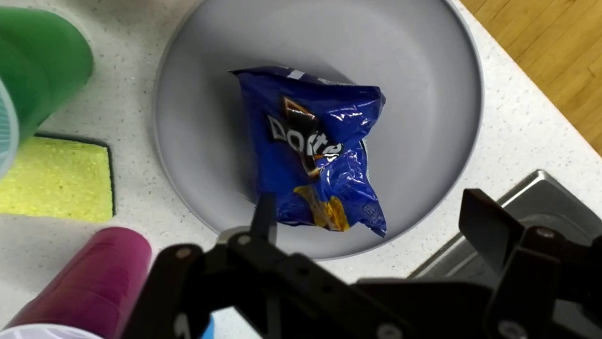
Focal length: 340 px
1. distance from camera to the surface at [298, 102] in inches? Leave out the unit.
8.8
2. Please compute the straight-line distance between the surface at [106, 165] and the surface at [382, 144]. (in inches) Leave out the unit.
9.0
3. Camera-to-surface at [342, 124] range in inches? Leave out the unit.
9.0
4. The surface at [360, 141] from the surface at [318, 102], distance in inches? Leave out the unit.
2.4
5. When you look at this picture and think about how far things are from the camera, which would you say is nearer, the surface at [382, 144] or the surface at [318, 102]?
surface at [318, 102]
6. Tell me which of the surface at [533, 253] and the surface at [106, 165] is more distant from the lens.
surface at [106, 165]
